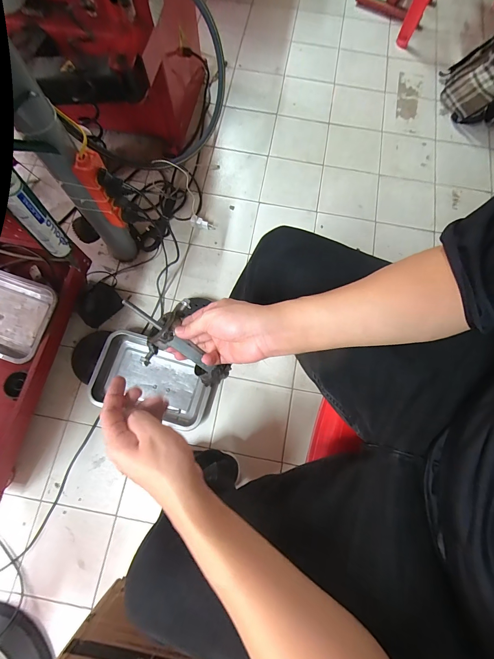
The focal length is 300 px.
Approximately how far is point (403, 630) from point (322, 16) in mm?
2062

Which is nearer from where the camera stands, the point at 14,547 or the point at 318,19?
the point at 14,547

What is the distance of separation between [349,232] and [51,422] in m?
1.104

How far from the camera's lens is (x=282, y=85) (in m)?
1.229

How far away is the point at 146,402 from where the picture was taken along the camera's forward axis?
0.325 meters

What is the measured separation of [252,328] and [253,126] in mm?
1156

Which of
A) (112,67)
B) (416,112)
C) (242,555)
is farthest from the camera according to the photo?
(416,112)

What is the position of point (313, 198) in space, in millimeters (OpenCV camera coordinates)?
(236, -462, 1046)

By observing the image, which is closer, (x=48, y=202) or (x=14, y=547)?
(x=14, y=547)

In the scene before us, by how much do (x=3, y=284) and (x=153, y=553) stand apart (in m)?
0.866

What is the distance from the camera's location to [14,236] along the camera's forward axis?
2.773 ft

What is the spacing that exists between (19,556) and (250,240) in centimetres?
108.0

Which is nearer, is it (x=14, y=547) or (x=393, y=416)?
(x=393, y=416)

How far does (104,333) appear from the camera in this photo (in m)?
0.904

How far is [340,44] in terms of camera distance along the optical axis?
1.336 m

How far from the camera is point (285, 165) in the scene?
1094mm

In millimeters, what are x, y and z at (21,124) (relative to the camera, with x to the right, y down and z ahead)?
(-394, -357, 519)

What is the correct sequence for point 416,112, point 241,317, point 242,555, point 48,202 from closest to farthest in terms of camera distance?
point 242,555, point 241,317, point 48,202, point 416,112

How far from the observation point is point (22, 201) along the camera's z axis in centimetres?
55.7

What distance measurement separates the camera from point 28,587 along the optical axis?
0.730 m

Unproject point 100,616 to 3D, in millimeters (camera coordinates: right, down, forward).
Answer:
(-209, 407, 423)

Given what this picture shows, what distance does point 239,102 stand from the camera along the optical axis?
1.169 meters

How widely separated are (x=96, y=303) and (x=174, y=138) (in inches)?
25.98
